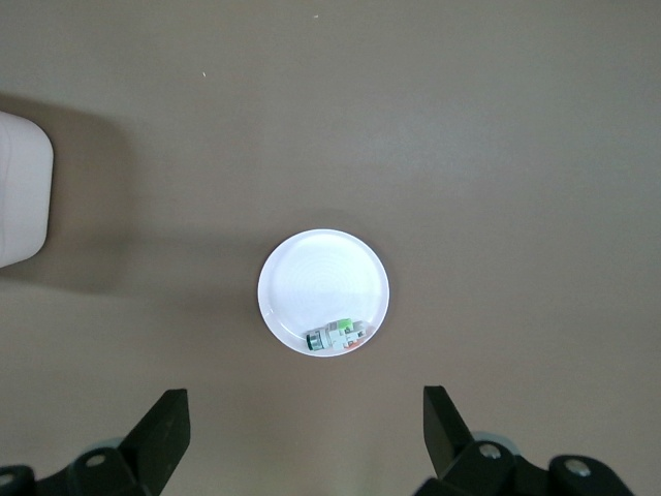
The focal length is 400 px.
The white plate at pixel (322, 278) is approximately 18 centimeters in width.
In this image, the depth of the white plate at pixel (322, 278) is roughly 57 centimeters.
